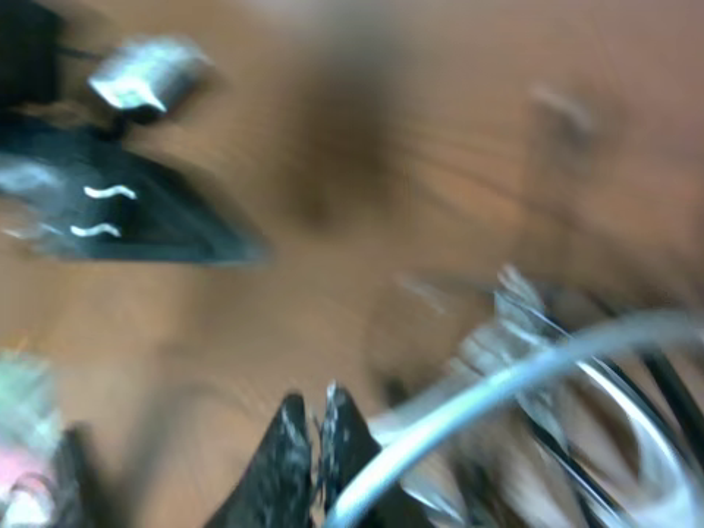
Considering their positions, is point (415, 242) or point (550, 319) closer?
point (550, 319)

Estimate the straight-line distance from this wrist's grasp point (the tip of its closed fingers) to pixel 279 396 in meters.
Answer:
0.24

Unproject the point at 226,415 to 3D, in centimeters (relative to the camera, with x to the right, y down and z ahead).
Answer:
(-9.9, 11.9, 36.6)

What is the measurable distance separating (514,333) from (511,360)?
0.01 meters

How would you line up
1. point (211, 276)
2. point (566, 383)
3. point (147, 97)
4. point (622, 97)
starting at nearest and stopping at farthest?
1. point (566, 383)
2. point (622, 97)
3. point (147, 97)
4. point (211, 276)

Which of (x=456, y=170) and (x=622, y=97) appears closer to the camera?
(x=622, y=97)

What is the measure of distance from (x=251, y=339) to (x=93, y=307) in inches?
18.92

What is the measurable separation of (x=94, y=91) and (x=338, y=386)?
0.23m

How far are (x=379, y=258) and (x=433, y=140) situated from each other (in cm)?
8.0

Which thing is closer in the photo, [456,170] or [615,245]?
[615,245]

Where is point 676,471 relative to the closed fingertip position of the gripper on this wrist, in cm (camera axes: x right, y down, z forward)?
(11.8, 3.5, 7.5)

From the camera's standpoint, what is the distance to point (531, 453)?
0.665 ft

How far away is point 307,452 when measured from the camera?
0.07 m

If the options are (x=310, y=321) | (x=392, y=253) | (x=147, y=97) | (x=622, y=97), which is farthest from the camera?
(x=310, y=321)

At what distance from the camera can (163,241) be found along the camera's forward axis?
231 mm

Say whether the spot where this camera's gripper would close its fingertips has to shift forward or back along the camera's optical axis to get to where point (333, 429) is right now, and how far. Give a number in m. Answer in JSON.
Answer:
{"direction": "back", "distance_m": 0.019}

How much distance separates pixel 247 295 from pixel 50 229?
188mm

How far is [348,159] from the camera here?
0.35 m

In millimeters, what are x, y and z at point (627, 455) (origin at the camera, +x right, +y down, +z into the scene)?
(98, 69, 181)

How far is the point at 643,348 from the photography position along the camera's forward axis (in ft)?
0.61

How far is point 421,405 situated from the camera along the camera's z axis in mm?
246

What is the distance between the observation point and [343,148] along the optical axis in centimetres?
36.4

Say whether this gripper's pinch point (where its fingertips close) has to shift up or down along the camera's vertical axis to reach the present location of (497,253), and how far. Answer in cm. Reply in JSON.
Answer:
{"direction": "up", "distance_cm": 4.0}

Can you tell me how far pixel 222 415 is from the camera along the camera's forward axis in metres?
0.37

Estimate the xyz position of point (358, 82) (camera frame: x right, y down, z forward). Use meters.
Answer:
(0.004, -0.143, 0.376)

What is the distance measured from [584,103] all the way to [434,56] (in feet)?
0.39

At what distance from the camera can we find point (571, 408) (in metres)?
0.20
